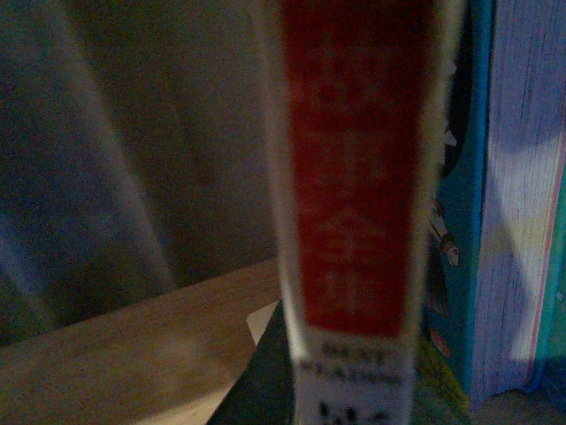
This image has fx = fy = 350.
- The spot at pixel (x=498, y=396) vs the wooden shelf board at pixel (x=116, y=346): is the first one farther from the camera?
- No
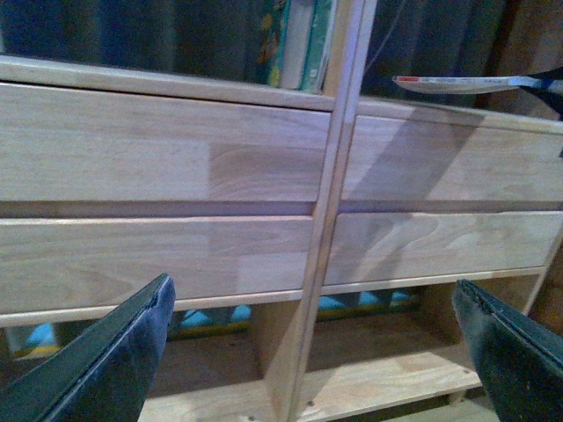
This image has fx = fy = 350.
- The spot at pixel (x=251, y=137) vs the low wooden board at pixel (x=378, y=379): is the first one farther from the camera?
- No
